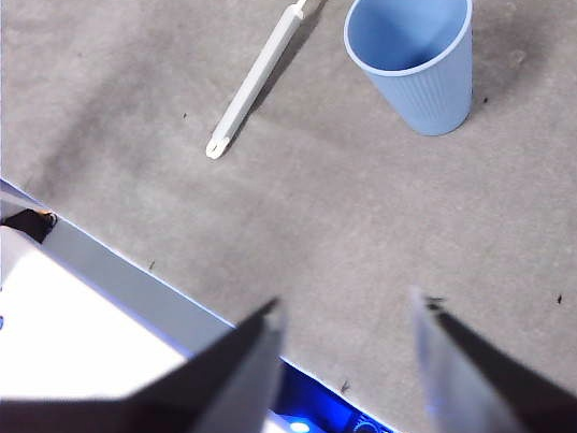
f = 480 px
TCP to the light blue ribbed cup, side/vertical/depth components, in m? right: 0.042, up: 0.071 and forward: 0.279
